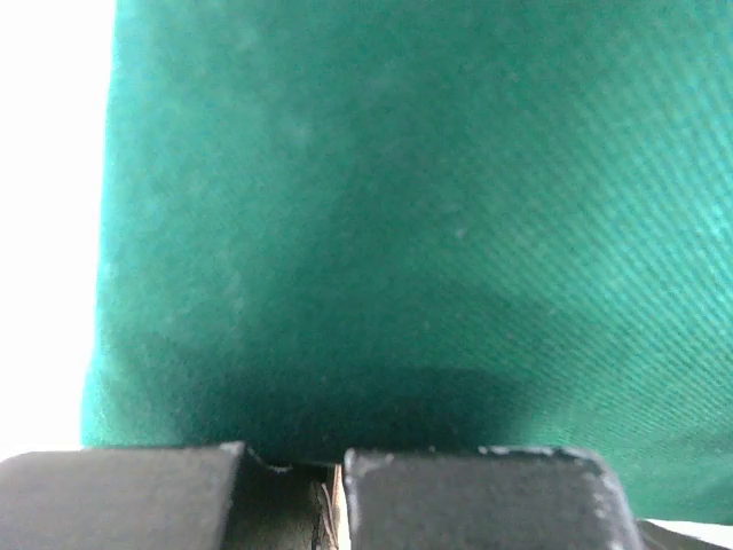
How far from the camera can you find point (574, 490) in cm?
3.2

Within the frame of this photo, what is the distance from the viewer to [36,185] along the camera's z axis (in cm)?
9.4

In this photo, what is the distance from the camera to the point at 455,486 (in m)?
0.03

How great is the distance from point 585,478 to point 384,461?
0.01 meters

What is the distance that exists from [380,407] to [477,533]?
21mm

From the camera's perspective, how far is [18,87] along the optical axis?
83 millimetres

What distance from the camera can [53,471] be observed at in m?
0.03

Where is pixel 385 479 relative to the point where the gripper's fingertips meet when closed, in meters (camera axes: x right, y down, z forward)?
(0.009, -0.010, -0.116)

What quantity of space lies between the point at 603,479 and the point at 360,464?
18 mm

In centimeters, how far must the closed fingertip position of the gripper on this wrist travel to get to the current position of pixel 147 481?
11.7

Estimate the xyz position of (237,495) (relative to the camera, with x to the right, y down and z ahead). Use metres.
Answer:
(-0.010, 0.016, 0.033)

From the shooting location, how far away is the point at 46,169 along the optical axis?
92 mm

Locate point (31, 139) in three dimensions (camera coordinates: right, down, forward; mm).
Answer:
(-69, -28, 88)

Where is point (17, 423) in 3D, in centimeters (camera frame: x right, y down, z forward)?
(-11.8, 4.8, 14.7)

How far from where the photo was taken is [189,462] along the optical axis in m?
0.03

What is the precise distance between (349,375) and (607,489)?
25 mm

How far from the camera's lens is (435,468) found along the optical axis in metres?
0.03

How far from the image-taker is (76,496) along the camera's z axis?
3.1 centimetres

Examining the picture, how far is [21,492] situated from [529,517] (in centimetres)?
3.6

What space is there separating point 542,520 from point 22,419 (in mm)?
174
